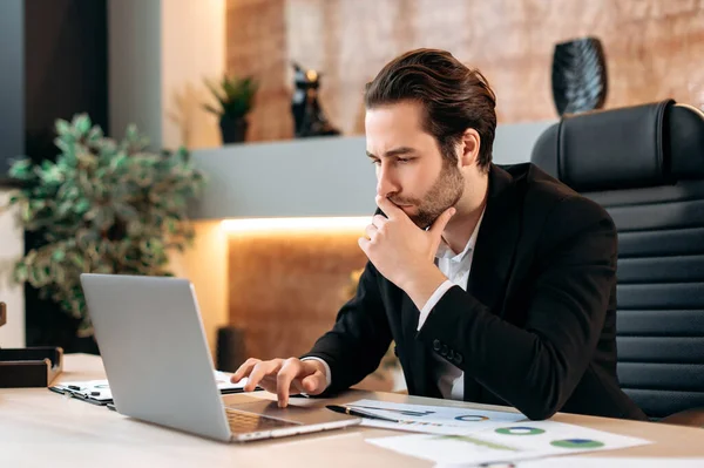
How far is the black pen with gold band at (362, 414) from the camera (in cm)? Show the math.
Edges: (326, 406), (399, 421)
Real size: about 11.0 cm
Apparent size = sqrt((399 - 326)^2 + (421 - 406)^2) = 75 px
Focal length: about 1530 px
Distance from the camera = focal length * real size / apparent size = 1530 * 11.0 / 75 = 224.4 cm
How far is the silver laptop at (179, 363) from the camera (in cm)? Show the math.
Edges: (81, 275), (356, 422)
Real size: about 42.9 cm
Apparent size = sqrt((356 - 81)^2 + (422 - 275)^2) = 312 px
Distance from the camera = focal length * real size / apparent size = 1530 * 42.9 / 312 = 210.4 cm
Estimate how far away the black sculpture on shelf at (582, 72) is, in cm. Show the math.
Edges: (579, 37), (579, 113)
Real size: about 21.3 cm
Apparent size = 113 - 37 = 76 px
Distance from the camera = focal length * real size / apparent size = 1530 * 21.3 / 76 = 428.8 cm
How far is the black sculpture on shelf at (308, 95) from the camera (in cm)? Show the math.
Edges: (295, 62), (305, 137)
Real size: about 26.8 cm
Apparent size = sqrt((305 - 295)^2 + (137 - 62)^2) = 76 px
Distance from the camera = focal length * real size / apparent size = 1530 * 26.8 / 76 = 539.5 cm
